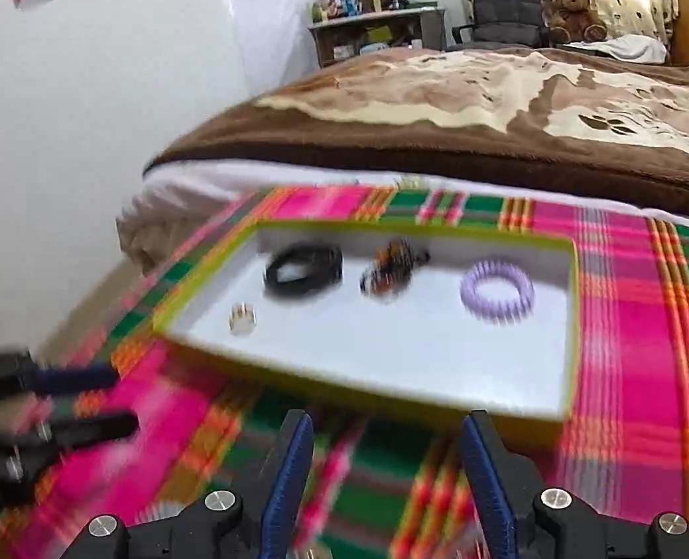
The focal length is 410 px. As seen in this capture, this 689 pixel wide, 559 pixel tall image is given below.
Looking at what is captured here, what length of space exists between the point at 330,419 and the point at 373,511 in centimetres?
6.3

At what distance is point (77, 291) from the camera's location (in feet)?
4.17

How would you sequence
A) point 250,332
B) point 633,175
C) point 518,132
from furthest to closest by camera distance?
point 518,132, point 633,175, point 250,332

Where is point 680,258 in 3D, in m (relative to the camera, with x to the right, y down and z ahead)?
(0.276, -0.026, 0.255)

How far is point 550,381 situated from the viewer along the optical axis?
8.19 inches

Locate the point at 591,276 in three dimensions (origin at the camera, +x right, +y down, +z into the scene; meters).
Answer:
(0.185, -0.006, 0.268)

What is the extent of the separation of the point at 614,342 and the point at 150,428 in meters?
0.32

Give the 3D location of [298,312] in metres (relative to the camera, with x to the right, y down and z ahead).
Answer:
(-0.035, 0.024, 0.305)

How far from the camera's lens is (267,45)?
1.95 metres

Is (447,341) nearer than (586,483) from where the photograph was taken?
No

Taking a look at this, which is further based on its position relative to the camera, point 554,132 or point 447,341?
point 554,132

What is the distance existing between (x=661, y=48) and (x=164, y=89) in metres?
2.50

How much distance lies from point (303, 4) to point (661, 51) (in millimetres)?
2109

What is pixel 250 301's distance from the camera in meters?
0.33

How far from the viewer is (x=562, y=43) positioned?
5.833 ft

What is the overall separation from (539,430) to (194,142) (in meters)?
0.83

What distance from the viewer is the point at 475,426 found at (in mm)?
102

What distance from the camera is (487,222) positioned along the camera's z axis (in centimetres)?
34.7

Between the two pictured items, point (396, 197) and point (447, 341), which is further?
point (396, 197)

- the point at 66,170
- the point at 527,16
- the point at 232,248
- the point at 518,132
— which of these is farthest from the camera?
the point at 527,16

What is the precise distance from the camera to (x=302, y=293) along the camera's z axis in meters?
0.32

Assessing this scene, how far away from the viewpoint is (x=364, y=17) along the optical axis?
2.13 meters

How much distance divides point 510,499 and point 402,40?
2.70 meters
